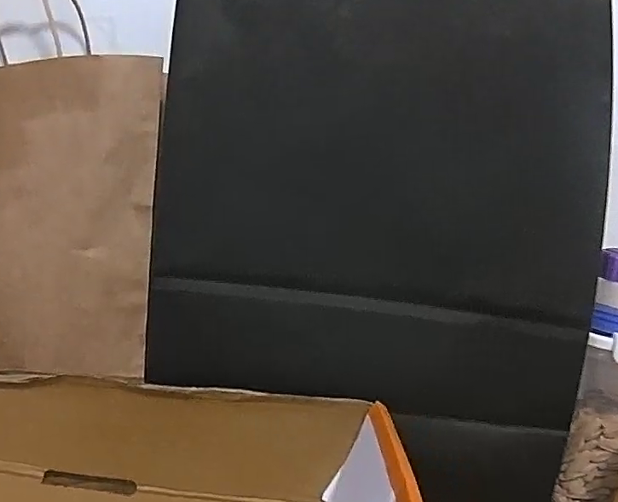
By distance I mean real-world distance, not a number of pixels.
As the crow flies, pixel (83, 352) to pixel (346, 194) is 0.20 m.
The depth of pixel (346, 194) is 0.34 m.
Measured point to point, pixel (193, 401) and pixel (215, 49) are 0.20 m apart.
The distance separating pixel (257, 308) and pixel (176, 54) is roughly 0.15 m.
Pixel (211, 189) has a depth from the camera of 0.35 m.
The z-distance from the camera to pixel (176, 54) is 0.34 m.
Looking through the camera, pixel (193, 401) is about 0.34 m away.
